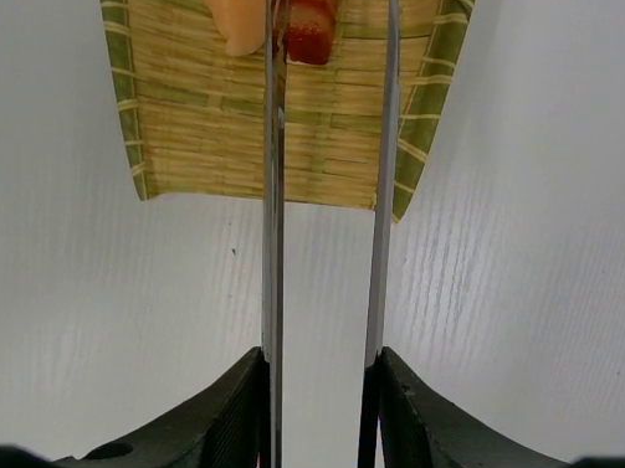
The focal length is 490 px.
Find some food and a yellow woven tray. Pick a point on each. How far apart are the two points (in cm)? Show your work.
Food: pixel (316, 27), depth ≈ 21.5 cm
Yellow woven tray: pixel (189, 99), depth ≈ 22.5 cm
Difference across the image ≈ 6.6 cm
Depth difference = 22.5 - 21.5 = 1.0 cm
Straight-line distance = √(difference across the image² + depth difference²) = √(6.6² + 1.0²) = 6.7 cm
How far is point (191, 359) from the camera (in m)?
0.273
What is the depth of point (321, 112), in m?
0.231
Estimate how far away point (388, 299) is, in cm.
26.9
